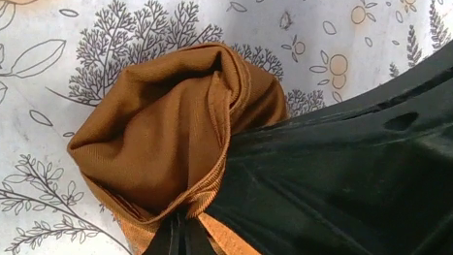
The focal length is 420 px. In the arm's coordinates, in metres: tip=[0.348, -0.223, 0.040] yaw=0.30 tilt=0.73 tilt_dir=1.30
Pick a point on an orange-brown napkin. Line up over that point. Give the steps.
Orange-brown napkin: pixel (185, 98)
Spot straight below the gripper: (154, 198)
Error right in the image ≈ 0.004 m
Error up in the image ≈ 0.043 m
Image right, in the arm's axes = (cos(yaw), sin(yaw)) = (cos(0.30), sin(0.30)) = (0.955, 0.296)
Image up, in the arm's axes = (-sin(yaw), cos(yaw)) = (-0.296, 0.955)
Move = error right × image right + error up × image up = 0.004 × (0.955, 0.296) + 0.043 × (-0.296, 0.955) = (-0.009, 0.042) m
Goal = tip + move = (0.348, -0.223) + (-0.009, 0.042) = (0.339, -0.181) m
Length of the move = √((-0.009)² + 0.042²) = 0.043 m
Lined up before the move (within 0.02 m)? 0.043 ≥ 0.02, so no
